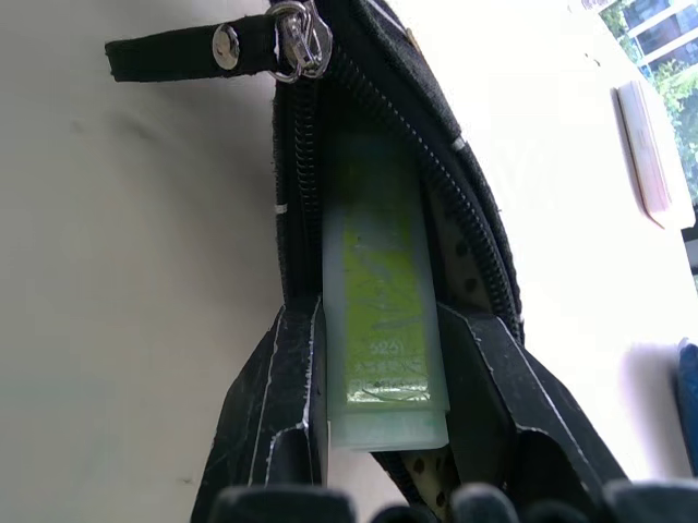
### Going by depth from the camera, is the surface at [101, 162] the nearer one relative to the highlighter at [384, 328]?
No.

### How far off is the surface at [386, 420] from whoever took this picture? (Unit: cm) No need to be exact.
8 centimeters.

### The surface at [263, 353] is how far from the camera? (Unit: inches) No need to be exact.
3 inches.

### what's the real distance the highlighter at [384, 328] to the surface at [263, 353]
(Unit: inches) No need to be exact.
1 inch.

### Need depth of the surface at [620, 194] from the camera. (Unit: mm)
425 millimeters.

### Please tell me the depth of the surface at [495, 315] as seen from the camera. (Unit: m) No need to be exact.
0.08 meters.

